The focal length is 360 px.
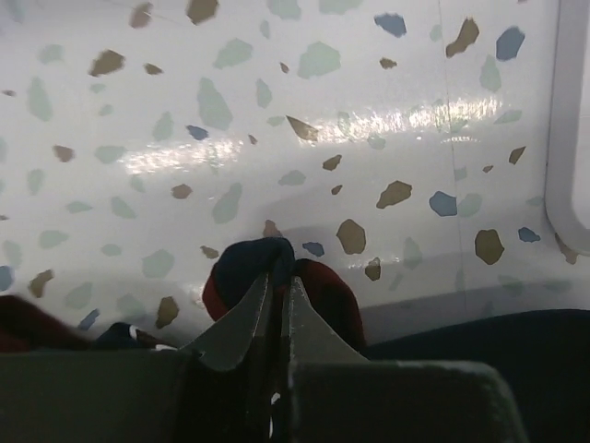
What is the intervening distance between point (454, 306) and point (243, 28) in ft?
0.59

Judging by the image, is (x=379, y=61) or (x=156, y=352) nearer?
(x=156, y=352)

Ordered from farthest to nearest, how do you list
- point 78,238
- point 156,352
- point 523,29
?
point 78,238, point 523,29, point 156,352

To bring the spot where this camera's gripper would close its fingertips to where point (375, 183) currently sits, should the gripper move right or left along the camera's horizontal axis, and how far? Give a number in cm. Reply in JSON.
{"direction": "right", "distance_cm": 4.6}

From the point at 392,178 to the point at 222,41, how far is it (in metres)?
0.11

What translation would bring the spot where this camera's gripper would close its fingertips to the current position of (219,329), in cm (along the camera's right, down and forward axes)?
(-1.2, 0.1, -6.0)

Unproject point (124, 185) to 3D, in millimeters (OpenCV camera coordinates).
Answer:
(-94, -21, 191)

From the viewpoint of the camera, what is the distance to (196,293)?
0.651ft

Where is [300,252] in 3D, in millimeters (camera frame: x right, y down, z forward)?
(0, 15, 192)

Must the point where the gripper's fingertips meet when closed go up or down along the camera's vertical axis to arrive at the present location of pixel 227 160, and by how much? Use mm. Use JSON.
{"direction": "up", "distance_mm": 58}

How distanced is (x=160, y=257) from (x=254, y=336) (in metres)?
0.13

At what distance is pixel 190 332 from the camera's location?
7.96 inches

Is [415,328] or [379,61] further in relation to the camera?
[415,328]

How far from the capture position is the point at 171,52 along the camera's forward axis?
17.9 cm

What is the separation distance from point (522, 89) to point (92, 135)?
0.22 metres

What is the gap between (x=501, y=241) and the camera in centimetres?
18.6

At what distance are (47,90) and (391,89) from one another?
0.580 feet

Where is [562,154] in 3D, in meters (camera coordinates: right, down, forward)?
(0.124, -0.033, 0.168)

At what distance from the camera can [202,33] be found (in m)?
0.18

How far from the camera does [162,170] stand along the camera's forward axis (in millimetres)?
188

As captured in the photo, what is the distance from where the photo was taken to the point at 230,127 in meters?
0.18

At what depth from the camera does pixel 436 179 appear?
0.598 feet

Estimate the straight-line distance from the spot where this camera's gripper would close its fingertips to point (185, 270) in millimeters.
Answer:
73

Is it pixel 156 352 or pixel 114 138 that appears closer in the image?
pixel 156 352

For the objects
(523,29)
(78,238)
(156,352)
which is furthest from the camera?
(78,238)

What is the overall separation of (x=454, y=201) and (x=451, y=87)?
0.06 metres

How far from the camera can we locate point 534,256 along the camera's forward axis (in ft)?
0.61
